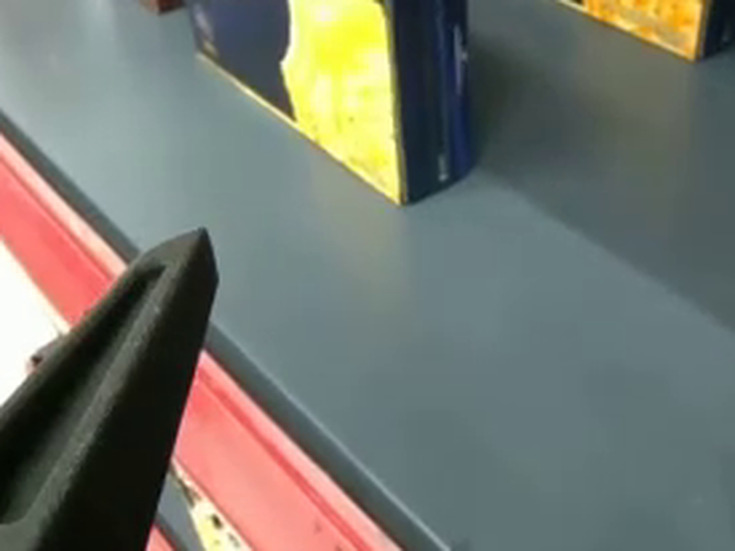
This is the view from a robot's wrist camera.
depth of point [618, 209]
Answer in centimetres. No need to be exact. Around 31 centimetres.
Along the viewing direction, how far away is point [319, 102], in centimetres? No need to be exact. Looks like 33 centimetres.
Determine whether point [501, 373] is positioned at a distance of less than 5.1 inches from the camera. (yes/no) No.
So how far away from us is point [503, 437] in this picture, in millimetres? Roughly 253 millimetres.
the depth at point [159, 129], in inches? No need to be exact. The camera is 15 inches from point [159, 129].
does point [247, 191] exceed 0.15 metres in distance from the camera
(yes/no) Yes.
